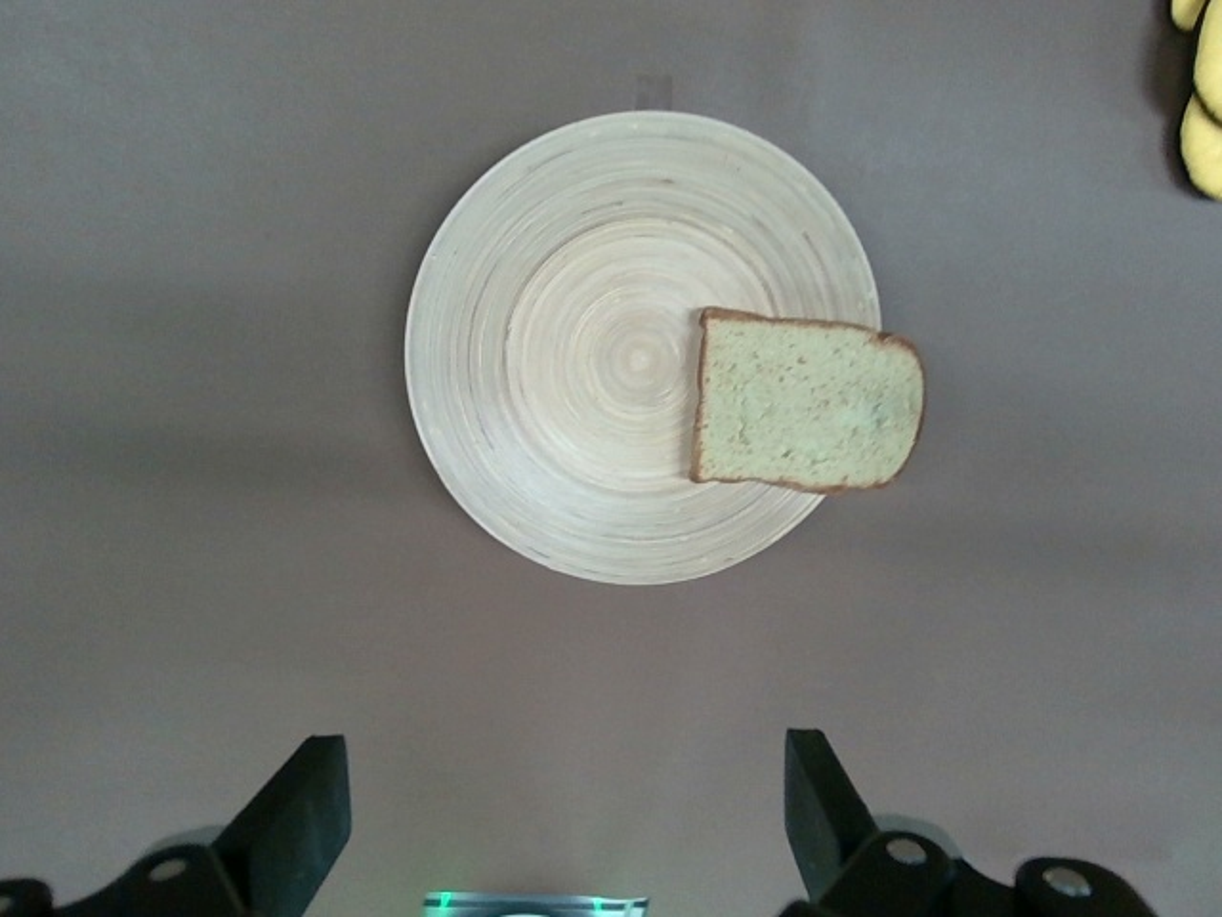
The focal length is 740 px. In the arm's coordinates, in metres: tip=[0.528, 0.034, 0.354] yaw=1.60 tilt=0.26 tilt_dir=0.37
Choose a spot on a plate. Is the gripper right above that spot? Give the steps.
Plate: at (573, 383)
Spot straight below the gripper: (552, 387)
Gap right in the image ~ 0.015 m
Gap up in the image ~ 0.002 m
Image right, in the arm's axes = (cos(yaw), sin(yaw)) = (cos(1.60), sin(1.60)) = (-0.029, 1.000)
Image up, in the arm's axes = (-sin(yaw), cos(yaw)) = (-1.000, -0.029)
Move = gap right * image right + gap up * image up = 0.015 * (-0.029, 1.000) + 0.002 * (-1.000, -0.029) = (-0.002, 0.015) m
Goal = tip + move = (0.528, 0.034) + (-0.002, 0.015) = (0.526, 0.049) m
Distance to move = sqrt((-0.002)**2 + 0.015**2) = 0.015 m
Lined up (within 0.02 m)? 0.015 < 0.02, so yes
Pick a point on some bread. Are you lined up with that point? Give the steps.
Bread: at (802, 402)
Spot straight below the gripper: (552, 387)
Gap right in the image ~ 0.160 m
Gap up in the image ~ -0.008 m
Image right, in the arm's axes = (cos(yaw), sin(yaw)) = (cos(1.60), sin(1.60)) = (-0.029, 1.000)
Image up, in the arm's axes = (-sin(yaw), cos(yaw)) = (-1.000, -0.029)
Move = gap right * image right + gap up * image up = 0.160 * (-0.029, 1.000) + (-0.008) * (-1.000, -0.029) = (0.003, 0.160) m
Goal = tip + move = (0.528, 0.034) + (0.003, 0.160) = (0.531, 0.194) m
Distance to move = sqrt(0.003**2 + 0.160**2) = 0.160 m
Lined up (within 0.02 m)? 0.160 >= 0.02, so no
